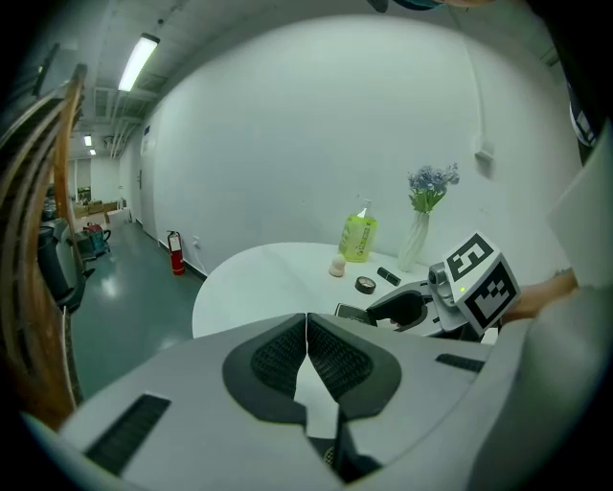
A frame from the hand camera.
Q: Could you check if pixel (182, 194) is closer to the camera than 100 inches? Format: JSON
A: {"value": true}
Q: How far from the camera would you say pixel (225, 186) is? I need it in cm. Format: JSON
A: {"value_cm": 86.3}
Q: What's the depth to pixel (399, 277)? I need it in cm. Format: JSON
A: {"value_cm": 41.9}
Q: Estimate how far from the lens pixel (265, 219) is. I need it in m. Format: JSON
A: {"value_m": 0.803}
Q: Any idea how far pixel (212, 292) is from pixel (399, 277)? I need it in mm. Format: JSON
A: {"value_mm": 517}
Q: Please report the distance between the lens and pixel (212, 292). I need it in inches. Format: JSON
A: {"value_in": 9.6}
